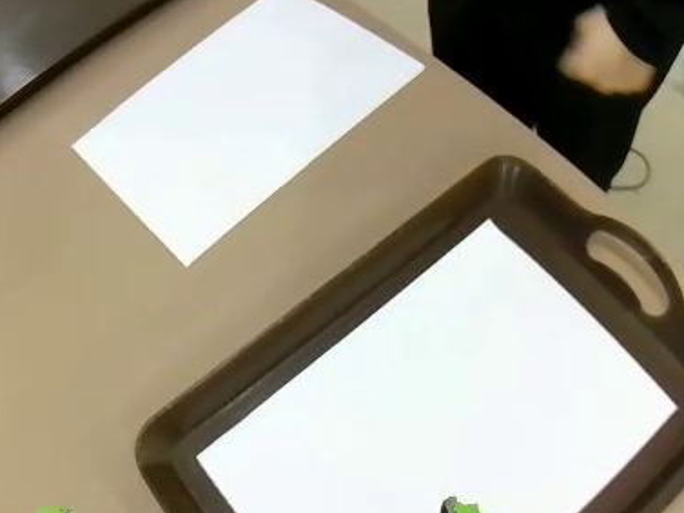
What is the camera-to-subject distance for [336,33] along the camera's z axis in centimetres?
65.8

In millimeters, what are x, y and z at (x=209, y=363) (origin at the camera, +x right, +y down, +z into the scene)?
(-104, 84, 505)

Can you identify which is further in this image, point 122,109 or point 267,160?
point 122,109

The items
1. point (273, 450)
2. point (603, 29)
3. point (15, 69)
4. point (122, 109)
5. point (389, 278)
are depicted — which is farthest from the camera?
point (15, 69)

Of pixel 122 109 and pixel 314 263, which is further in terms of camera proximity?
pixel 122 109

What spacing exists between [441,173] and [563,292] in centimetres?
14.8

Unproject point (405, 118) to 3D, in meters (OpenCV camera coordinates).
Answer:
(0.060, -0.127, 0.595)

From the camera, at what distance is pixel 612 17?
57.2cm

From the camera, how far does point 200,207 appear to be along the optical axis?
0.577m

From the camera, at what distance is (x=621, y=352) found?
0.466 meters

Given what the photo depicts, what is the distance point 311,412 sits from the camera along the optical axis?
1.550 feet

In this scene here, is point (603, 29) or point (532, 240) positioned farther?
point (603, 29)

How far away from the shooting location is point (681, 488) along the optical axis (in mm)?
394

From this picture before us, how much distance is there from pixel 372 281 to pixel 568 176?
0.655 feet

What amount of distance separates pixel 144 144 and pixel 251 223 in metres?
0.154

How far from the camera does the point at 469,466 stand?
17.38 inches

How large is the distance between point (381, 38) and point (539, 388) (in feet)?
1.249

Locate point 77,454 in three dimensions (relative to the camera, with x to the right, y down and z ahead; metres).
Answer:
(-0.213, 0.159, 0.482)

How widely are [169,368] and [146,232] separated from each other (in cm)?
13.5

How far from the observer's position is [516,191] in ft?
1.741

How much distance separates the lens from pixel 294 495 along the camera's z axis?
44.4 cm

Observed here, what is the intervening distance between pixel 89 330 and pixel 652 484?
469 millimetres

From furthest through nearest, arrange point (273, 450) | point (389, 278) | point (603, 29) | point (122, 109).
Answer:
point (122, 109), point (603, 29), point (389, 278), point (273, 450)
